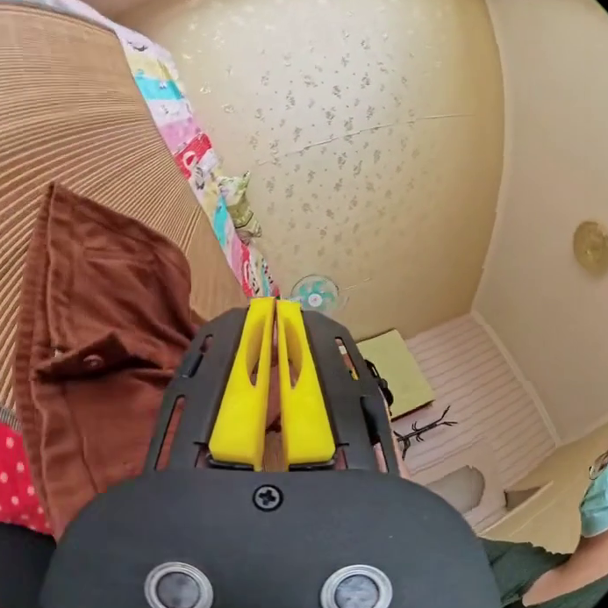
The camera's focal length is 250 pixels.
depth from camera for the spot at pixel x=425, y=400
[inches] 106.9
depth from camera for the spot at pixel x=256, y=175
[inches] 67.0
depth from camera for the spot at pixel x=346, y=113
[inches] 59.3
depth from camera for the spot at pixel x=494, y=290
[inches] 113.2
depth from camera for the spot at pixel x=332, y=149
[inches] 66.1
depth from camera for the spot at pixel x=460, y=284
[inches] 119.3
